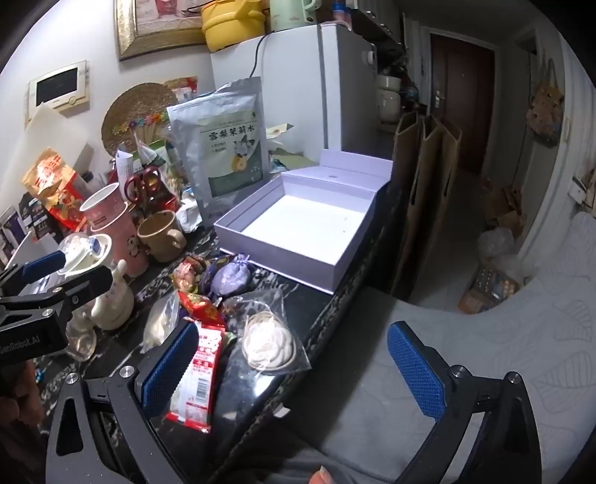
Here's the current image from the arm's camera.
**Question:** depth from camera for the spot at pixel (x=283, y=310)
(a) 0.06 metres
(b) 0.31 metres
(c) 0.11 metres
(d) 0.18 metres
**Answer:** b

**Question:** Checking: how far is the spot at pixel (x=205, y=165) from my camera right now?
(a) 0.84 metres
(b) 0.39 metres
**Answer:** b

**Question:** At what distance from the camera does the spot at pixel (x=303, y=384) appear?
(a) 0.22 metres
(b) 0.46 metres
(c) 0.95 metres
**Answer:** b

